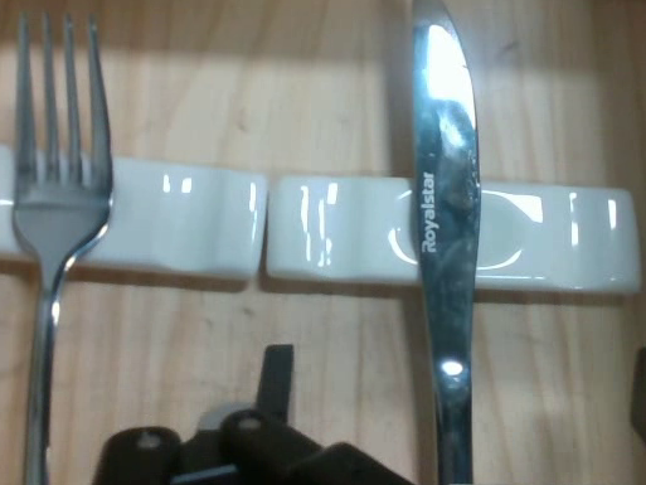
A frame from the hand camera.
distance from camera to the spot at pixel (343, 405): 22.7 cm
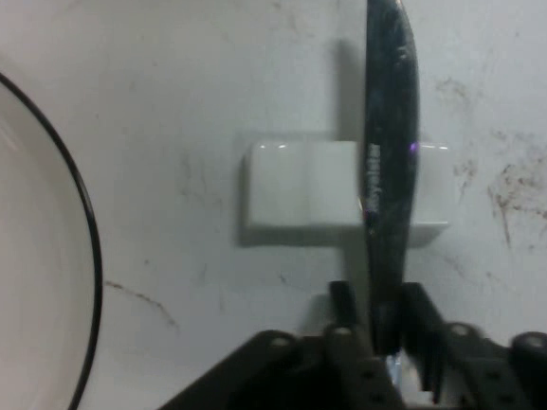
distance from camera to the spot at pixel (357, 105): 21.3 cm
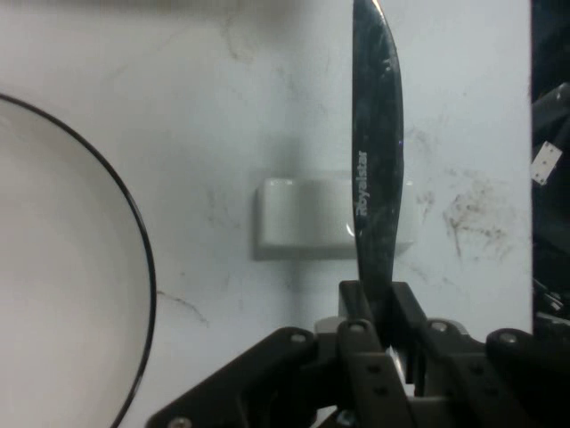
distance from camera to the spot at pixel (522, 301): 25.8 cm
